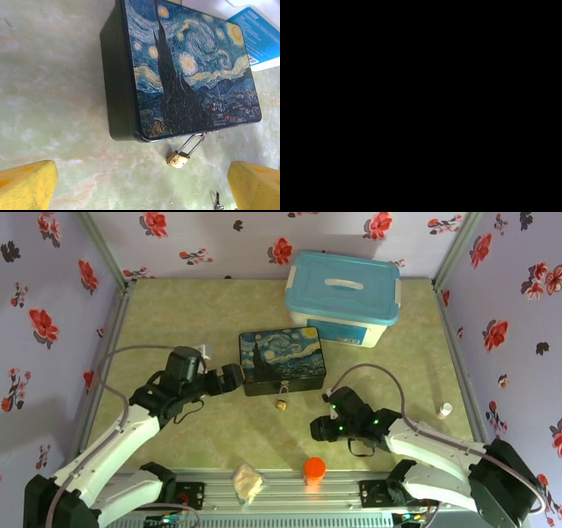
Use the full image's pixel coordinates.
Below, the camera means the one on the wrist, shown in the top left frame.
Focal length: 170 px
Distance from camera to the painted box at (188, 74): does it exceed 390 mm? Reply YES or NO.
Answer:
NO
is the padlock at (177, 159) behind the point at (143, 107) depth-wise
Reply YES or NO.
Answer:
YES
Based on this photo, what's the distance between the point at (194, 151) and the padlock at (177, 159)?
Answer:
63 mm
